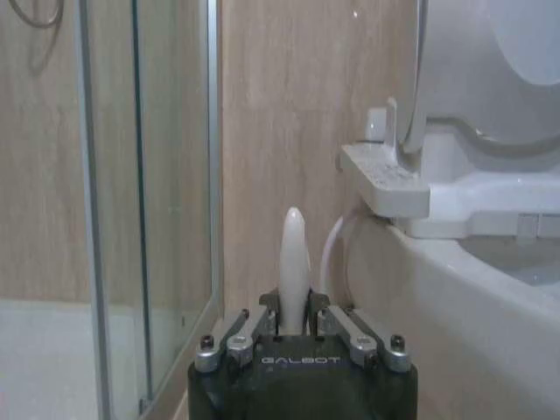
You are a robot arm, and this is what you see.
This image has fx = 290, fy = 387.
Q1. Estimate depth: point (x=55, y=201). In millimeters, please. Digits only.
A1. 826

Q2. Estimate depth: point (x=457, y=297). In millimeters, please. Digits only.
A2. 326

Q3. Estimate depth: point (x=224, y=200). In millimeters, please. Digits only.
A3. 830

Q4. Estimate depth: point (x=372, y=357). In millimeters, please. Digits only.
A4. 120

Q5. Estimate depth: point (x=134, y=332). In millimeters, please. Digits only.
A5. 448

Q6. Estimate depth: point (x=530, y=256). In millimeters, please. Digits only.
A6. 461

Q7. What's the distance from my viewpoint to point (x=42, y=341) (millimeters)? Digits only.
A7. 745

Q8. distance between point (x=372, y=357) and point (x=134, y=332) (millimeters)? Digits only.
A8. 437

